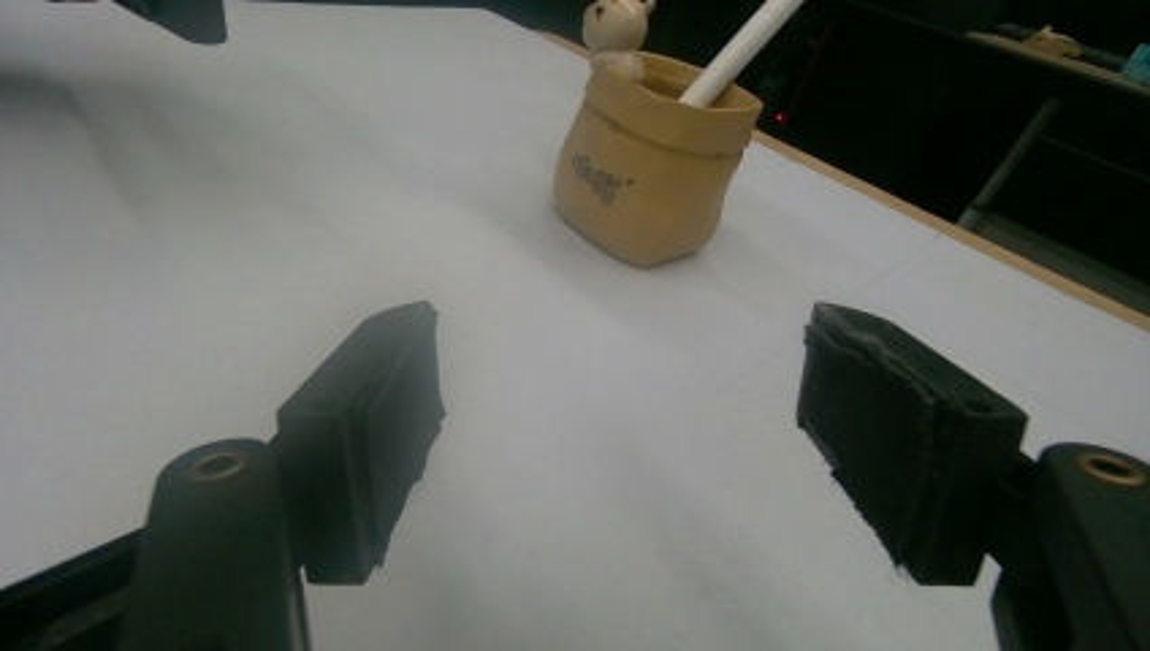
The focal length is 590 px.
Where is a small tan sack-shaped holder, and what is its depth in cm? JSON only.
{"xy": [652, 150], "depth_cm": 24.4}
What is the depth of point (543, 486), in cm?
16.8
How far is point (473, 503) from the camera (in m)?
0.16
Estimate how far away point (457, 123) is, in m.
0.37
